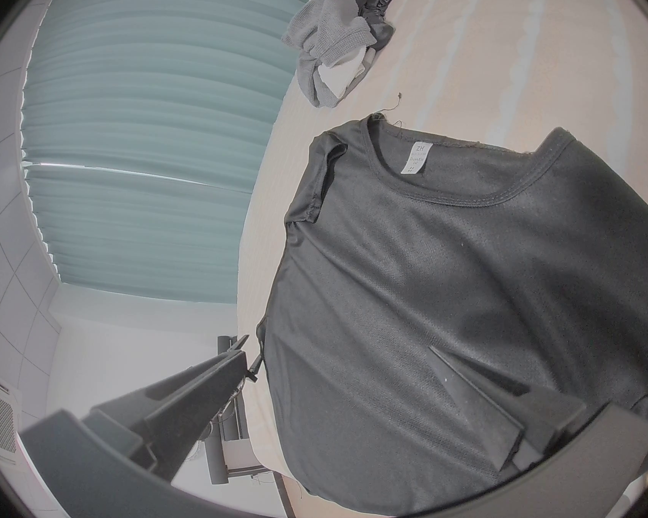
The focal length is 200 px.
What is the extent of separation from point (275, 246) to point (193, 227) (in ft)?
5.28

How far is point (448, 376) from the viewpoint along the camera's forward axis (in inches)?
2.73

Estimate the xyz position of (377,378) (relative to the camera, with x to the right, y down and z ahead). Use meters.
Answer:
(0.045, 0.103, 0.152)

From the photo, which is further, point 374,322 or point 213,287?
point 213,287

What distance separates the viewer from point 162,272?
1.85m

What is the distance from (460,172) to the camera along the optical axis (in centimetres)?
10.9

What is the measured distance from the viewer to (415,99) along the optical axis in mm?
145

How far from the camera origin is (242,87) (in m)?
1.02

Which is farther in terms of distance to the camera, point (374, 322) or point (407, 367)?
point (374, 322)

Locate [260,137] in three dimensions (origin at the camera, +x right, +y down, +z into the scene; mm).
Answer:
(-484, -910, 1311)

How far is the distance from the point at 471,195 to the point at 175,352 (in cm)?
285.2

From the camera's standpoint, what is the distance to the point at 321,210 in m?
0.28

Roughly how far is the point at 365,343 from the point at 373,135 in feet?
0.70

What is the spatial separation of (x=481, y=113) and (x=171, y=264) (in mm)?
2482

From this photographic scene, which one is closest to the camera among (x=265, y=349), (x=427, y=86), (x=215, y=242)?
(x=427, y=86)

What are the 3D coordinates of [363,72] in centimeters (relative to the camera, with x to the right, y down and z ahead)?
(5.7, -27.8, 22.0)

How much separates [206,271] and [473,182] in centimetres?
242.0

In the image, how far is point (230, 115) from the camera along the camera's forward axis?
112.7 cm

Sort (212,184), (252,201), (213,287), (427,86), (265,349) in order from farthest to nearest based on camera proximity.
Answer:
1. (213,287)
2. (212,184)
3. (252,201)
4. (265,349)
5. (427,86)

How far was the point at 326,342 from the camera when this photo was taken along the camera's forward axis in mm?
228

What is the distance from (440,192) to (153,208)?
80.99 inches

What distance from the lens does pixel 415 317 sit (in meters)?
0.13

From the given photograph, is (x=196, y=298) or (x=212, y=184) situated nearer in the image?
(x=212, y=184)
